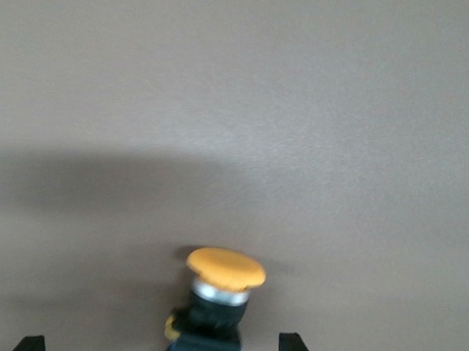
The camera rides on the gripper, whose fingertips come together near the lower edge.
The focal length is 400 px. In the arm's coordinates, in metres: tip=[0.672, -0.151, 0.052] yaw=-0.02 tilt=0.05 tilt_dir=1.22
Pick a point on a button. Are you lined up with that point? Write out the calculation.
Button: pixel (213, 334)
Where the gripper would land: (166, 298)
Gap right in the picture ≈ 0.023 m
Gap up in the picture ≈ -0.011 m
Picture right, in the arm's axes = (cos(yaw), sin(yaw)) = (cos(-0.02), sin(-0.02)) = (1.000, -0.020)
Picture up, in the arm's axes = (-sin(yaw), cos(yaw)) = (0.020, 1.000)
Move = gap right * picture right + gap up * picture up = 0.023 * (1.000, -0.020) + (-0.011) * (0.020, 1.000) = (0.023, -0.011) m
Target = tip + move = (0.672, -0.151) + (0.023, -0.011) = (0.695, -0.162) m
Distance to move = sqrt(0.023^2 + (-0.011)^2) = 0.025 m
Lined up (within 0.02 m)? 0.025 >= 0.02, so no
